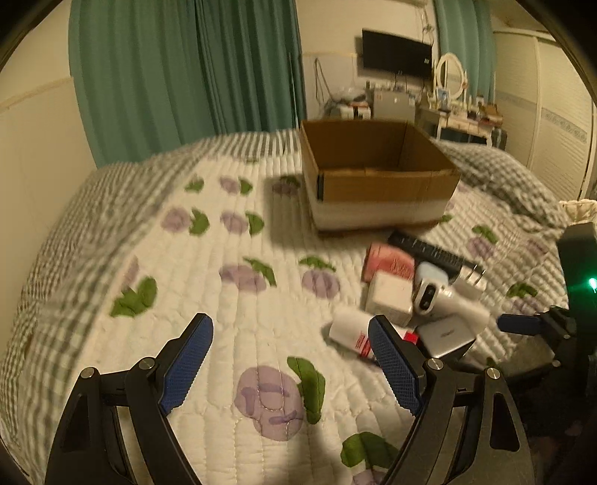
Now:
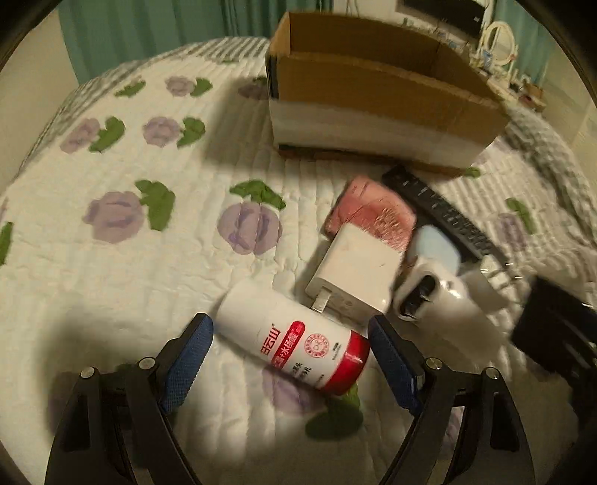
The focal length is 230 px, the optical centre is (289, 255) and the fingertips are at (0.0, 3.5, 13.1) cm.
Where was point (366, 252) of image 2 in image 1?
[393, 283]
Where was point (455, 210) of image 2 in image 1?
[437, 248]
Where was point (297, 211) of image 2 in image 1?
[343, 271]
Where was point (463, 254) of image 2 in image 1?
[449, 273]
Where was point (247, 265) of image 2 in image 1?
[326, 305]
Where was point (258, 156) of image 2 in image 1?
[305, 240]
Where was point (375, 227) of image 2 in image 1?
[392, 271]
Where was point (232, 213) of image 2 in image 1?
[308, 276]
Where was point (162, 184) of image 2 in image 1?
[258, 260]
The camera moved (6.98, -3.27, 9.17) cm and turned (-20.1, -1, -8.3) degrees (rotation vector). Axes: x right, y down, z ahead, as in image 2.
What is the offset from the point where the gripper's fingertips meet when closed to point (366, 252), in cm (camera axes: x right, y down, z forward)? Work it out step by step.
In image 1: (393, 283)
Lens distortion: too large to triangulate
Depth ~ 14.0 cm
Right of the camera ~ 4.9 cm
Down from the camera ~ -0.2 cm
From the fingertips = (right, down, depth) - fingertips = (4.9, -0.2, 14.0) - (0.0, 3.5, 13.1) = (4.9, -3.7, 0.9) cm
Would the fingertips close on that exact spot? no
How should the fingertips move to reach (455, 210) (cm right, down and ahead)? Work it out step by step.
In image 1: (437, 248)
Lens distortion: too large to triangulate
Depth ~ 17.0 cm
Right of the camera ~ 15.4 cm
Down from the camera ~ -4.2 cm
From the fingertips = (right, down, depth) - fingertips = (15.4, -4.2, 17.0) - (0.0, 3.5, 13.1) = (15.4, -7.7, 3.9) cm
Would the fingertips close on that exact spot? no
